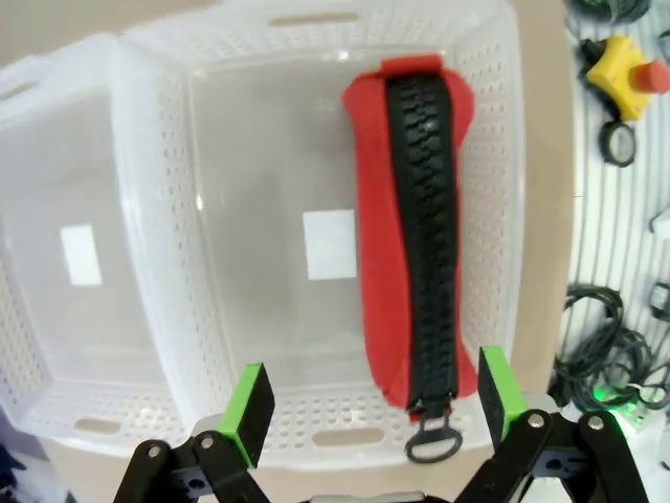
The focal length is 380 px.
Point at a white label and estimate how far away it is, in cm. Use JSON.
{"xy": [329, 230], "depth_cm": 26.5}
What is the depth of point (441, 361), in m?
0.181
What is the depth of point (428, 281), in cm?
16.7
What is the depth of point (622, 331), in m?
0.443
